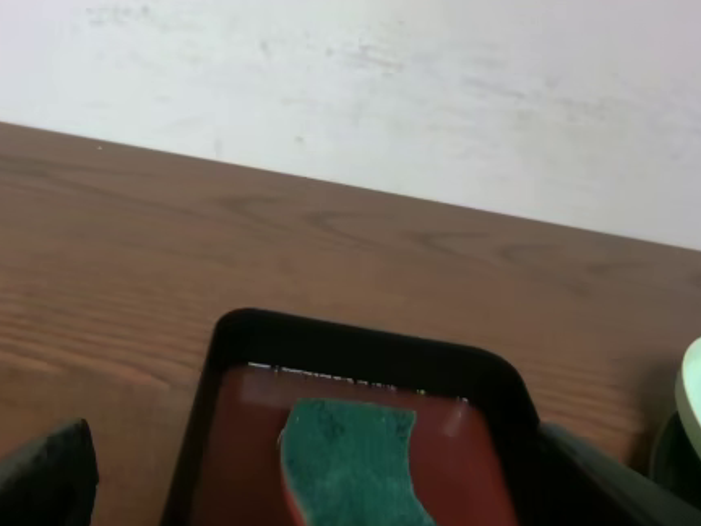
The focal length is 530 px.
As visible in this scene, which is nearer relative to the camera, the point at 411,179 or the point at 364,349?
the point at 364,349

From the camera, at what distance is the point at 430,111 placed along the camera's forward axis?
1.872 feet

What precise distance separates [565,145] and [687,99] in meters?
0.131

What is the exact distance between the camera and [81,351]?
306mm

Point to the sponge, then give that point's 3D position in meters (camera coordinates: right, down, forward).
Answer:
[346,455], at (-0.002, 0.094, 0.257)

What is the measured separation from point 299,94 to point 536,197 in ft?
0.998

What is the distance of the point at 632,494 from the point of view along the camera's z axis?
0.070 metres

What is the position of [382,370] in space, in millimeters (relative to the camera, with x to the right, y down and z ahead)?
(19, 68, 336)

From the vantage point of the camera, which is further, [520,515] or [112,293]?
[112,293]

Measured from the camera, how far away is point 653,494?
0.230 feet

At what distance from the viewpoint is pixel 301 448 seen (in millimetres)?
254

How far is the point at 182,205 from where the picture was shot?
0.482m

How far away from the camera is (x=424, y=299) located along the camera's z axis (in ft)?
1.483

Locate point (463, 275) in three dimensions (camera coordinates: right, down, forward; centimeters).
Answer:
(10.5, 1.1, 50.5)

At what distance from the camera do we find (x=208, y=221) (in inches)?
18.56

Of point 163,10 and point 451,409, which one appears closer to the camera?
point 451,409

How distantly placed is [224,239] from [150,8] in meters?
0.239

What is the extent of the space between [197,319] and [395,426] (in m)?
0.158
